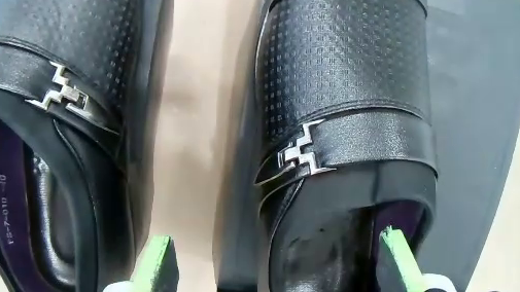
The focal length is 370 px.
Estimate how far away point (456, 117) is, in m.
0.236
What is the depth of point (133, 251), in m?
0.199
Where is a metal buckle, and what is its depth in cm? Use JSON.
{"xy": [67, 92], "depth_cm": 14.1}
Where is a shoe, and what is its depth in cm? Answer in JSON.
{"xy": [346, 172], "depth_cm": 14.5}
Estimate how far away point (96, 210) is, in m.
0.156
